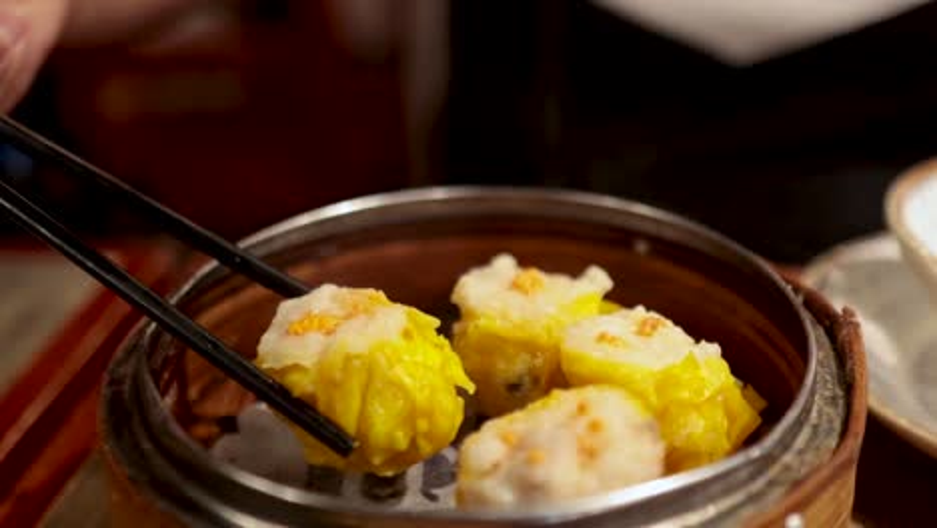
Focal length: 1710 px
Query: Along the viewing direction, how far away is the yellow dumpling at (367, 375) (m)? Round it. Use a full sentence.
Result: From the lens, the yellow dumpling at (367, 375) is about 0.33 metres away.
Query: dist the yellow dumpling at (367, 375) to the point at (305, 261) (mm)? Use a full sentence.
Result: A string stretched from the yellow dumpling at (367, 375) to the point at (305, 261) would measure 76 millimetres.
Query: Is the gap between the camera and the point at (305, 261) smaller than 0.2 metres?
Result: No.
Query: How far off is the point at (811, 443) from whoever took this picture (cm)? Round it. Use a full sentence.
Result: In this image, the depth of the point at (811, 443) is roughly 32 centimetres.
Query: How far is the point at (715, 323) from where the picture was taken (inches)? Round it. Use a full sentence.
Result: The point at (715, 323) is at a depth of 15 inches.
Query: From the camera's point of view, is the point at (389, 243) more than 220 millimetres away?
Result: Yes.
